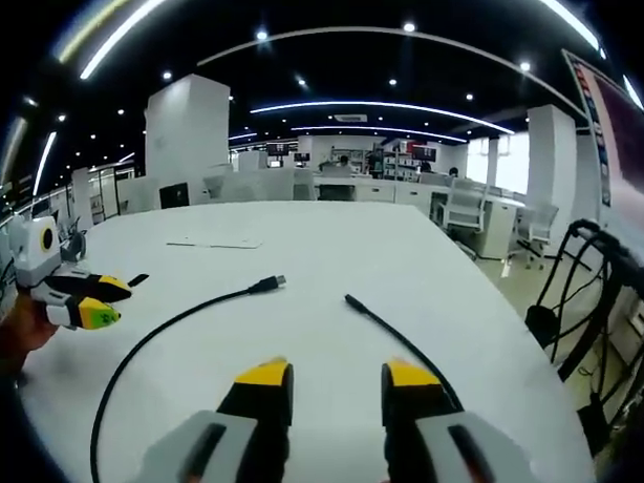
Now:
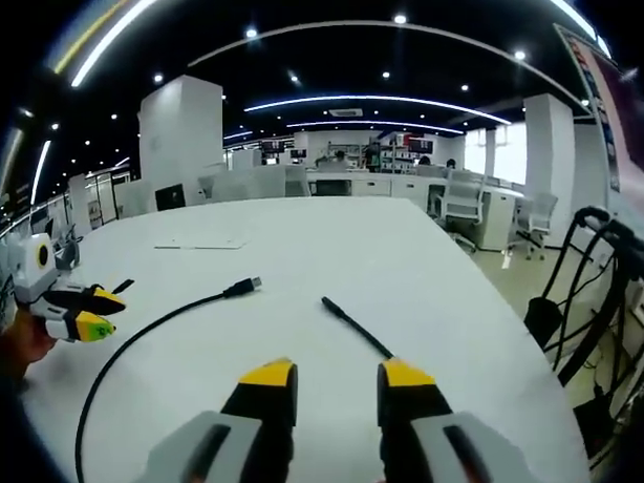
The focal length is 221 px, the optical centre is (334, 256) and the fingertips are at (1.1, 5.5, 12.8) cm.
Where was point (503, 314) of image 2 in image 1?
[507, 317]
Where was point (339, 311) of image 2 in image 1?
[362, 308]
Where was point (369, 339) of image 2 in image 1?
[396, 336]
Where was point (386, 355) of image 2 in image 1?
[408, 349]
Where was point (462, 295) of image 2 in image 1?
[468, 297]
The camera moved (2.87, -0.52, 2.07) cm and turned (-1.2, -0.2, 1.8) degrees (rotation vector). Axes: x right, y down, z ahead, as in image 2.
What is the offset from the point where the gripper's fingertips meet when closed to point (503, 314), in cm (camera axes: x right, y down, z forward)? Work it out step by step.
Same point in image 1: (507, 317)
Lens distortion: too large to triangulate
Depth by eye: about 20.4 cm
Right of the camera: about 20.6 cm
Down from the camera: about 7.0 cm
Offset = (right, down, depth) - fingertips = (20.6, 7.0, 20.4) - (1.1, 5.5, 12.8) = (19.5, 1.5, 7.6) cm
Would closing now pinch that exact spot? no
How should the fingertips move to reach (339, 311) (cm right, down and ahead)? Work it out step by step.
Same point in image 1: (362, 308)
Lens distortion: small
Corrected for the turn = (362, 308) rotated by (1.2, 0.2, -1.8) degrees = (364, 302)
Shift in x = 364 - 339 = 25 px
Pixels from centre = 364 - 334 = 30 px
Depth = (focal length * move right - pixels from centre * move ahead) / shift = (221 * 2.87 - 30 * 2.07) / 25 = (634.27 - 62.1) / 25 = 572.17 / 25 = 22.9 cm
Right of the camera = (x - centre x) * depth / focal length = (339 - 334) * 22.9 / 221 = 0.5 cm
Down from the camera = (y - centre y) * depth / focal length = (311 - 256) * 22.9 / 221 = 5.7 cm
Offset = (right, down, depth) - fingertips = (0.5, 5.7, 22.9) - (1.1, 5.5, 12.8) = (-0.6, 0.2, 10.1) cm
Would closing now pinch that exact spot? no
